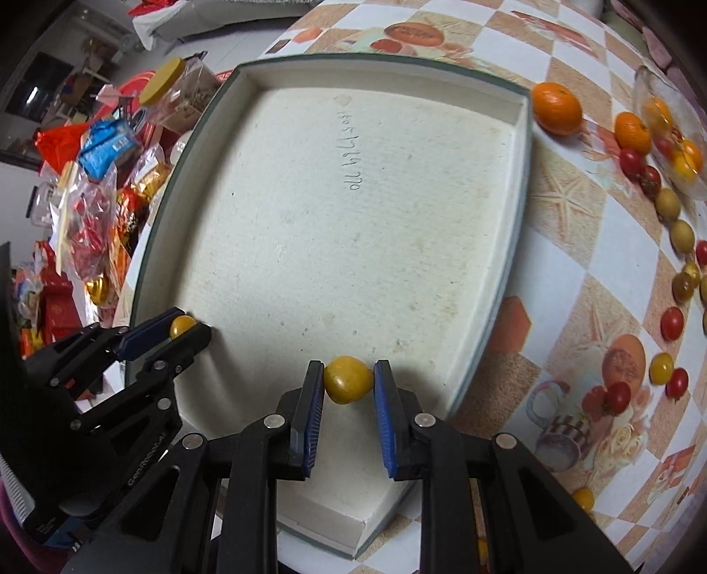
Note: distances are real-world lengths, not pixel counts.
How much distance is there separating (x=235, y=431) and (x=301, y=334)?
90 millimetres

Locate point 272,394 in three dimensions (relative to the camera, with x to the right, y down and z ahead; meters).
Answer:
(-0.045, 0.057, 0.155)

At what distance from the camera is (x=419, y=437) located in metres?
0.071

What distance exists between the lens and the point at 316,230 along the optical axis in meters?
0.150

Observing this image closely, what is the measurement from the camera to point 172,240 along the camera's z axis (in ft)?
0.571

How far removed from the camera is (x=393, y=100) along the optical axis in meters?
0.141

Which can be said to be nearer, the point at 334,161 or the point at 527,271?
the point at 527,271

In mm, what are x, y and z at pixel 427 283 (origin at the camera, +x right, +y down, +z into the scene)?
(41, -9, 134)

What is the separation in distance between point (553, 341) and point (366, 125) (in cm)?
16.9

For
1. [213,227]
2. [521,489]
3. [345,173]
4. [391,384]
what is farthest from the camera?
[213,227]

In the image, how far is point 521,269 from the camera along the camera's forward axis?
124mm

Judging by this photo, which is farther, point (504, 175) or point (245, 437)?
point (504, 175)

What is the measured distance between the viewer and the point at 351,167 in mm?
146

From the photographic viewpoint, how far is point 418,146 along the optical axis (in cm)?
13.6

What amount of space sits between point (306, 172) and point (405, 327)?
10.9 cm

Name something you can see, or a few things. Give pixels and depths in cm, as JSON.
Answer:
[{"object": "yellow tomato", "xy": [347, 379], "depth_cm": 11.3}, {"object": "tray", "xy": [522, 198], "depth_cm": 9.6}]

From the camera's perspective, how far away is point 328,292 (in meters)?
0.147

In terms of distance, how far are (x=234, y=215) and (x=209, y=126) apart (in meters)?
0.080
